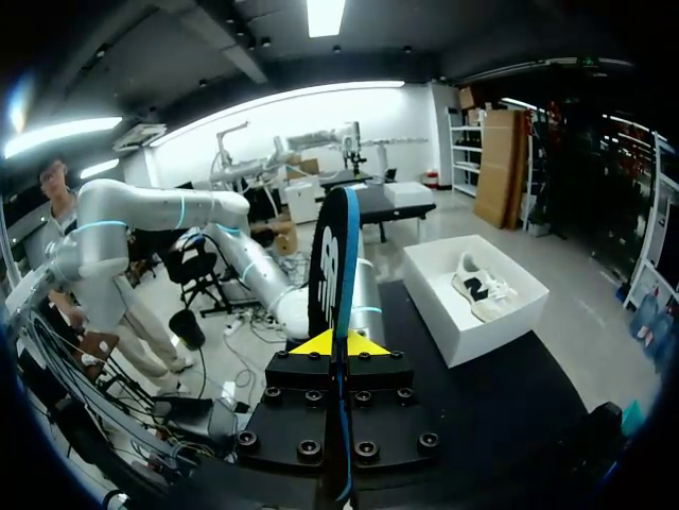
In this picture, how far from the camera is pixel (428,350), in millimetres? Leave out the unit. 502
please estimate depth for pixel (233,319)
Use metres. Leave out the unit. 1.802
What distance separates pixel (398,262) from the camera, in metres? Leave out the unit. 2.352
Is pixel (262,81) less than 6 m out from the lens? yes
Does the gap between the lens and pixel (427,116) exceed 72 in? yes
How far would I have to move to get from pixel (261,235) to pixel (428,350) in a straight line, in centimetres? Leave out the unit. 226.1
